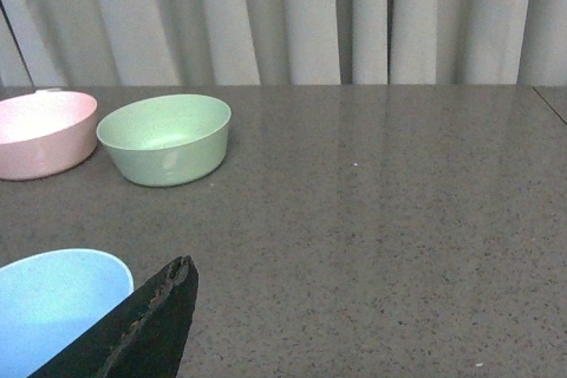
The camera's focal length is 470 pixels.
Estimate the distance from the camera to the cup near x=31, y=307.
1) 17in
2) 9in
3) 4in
2)
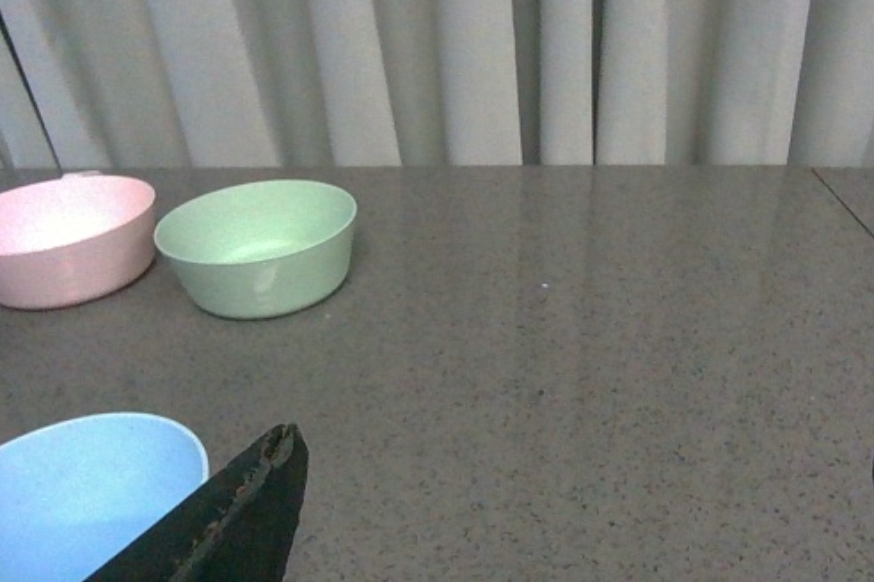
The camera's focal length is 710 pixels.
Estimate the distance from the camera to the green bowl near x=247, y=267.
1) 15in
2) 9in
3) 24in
1)
